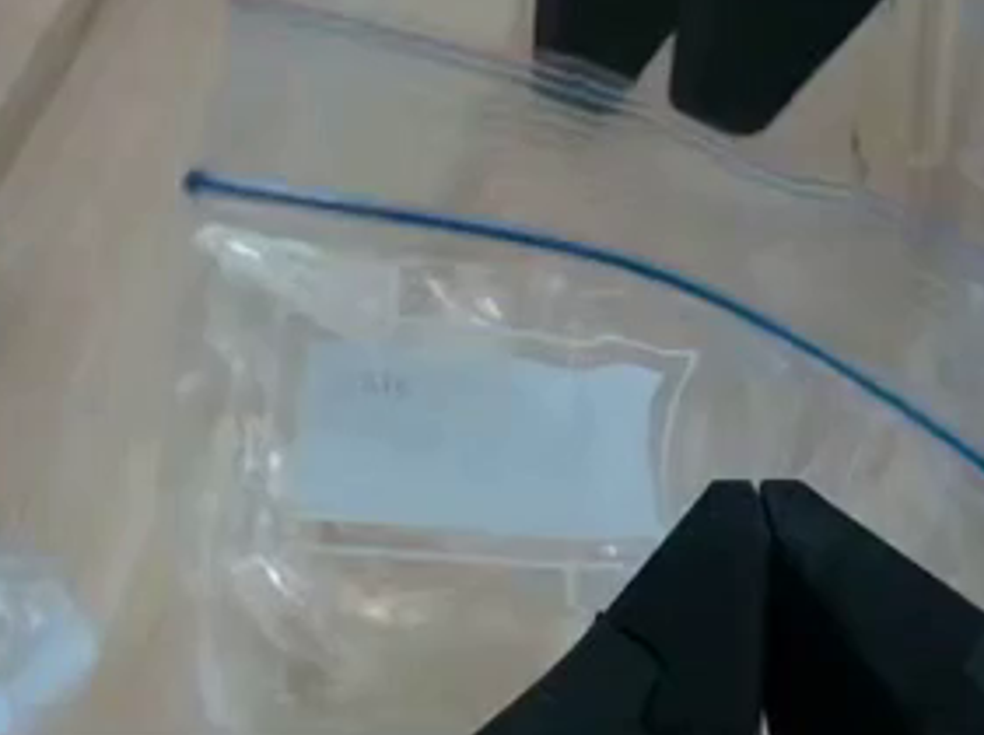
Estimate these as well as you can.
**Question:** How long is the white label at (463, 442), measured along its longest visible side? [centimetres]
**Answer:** 6.9 centimetres

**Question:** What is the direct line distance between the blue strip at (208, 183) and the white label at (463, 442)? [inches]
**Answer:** 3.8 inches

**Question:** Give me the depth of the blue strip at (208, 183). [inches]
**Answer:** 10.1 inches

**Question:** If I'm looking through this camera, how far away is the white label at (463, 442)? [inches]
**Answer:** 8.4 inches

